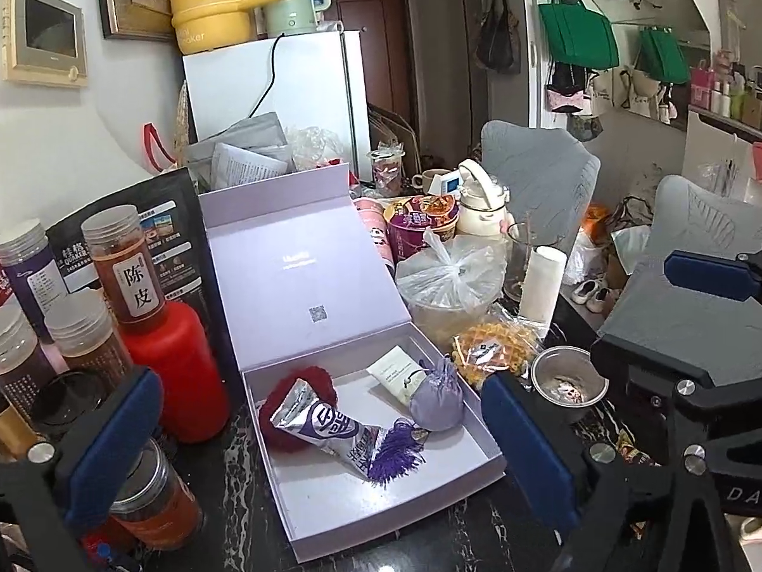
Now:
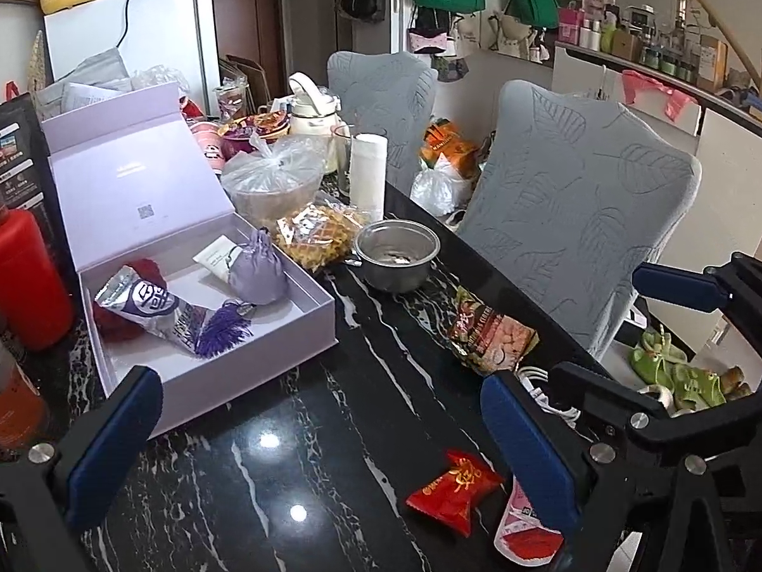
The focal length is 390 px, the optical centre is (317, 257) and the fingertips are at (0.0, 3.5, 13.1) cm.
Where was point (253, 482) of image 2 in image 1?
out of view
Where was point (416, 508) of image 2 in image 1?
out of view
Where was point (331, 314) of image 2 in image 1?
[509, 455]
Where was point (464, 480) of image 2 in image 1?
out of view
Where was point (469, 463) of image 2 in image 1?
out of view
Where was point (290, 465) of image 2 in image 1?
out of view
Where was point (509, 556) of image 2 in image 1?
out of view
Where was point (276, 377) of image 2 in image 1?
[445, 508]
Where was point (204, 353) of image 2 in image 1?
[376, 478]
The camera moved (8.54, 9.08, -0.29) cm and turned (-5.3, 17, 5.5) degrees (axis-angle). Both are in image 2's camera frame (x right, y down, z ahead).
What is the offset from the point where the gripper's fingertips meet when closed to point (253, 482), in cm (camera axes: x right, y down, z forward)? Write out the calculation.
Same point in image 1: out of view, so can't triangulate
Estimated depth ≈ 26.6 cm
Right of the camera ≈ -5.0 cm
Down from the camera ≈ 17.6 cm
From the fingertips = (right, down, depth) − fingertips = (-5.0, 17.6, 26.6) − (0.0, 3.5, 13.1) = (-5.0, 14.1, 13.5) cm
Between the fingers? no
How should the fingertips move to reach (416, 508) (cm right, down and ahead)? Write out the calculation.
Same point in image 1: out of view, so can't triangulate
Estimated depth ≈ 22.4 cm
Right of the camera ≈ 6.9 cm
Down from the camera ≈ 17.5 cm
From the fingertips = (right, down, depth) − fingertips = (6.9, 17.5, 22.4) − (0.0, 3.5, 13.1) = (6.9, 14.0, 9.3) cm
Between the fingers? no
